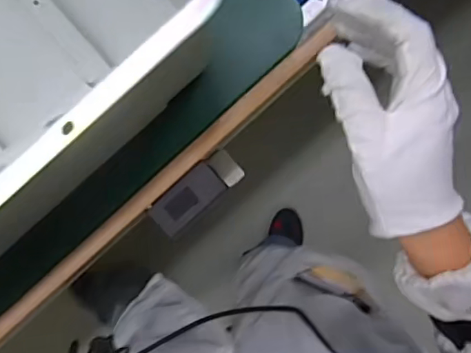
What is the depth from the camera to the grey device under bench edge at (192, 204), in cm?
54.8
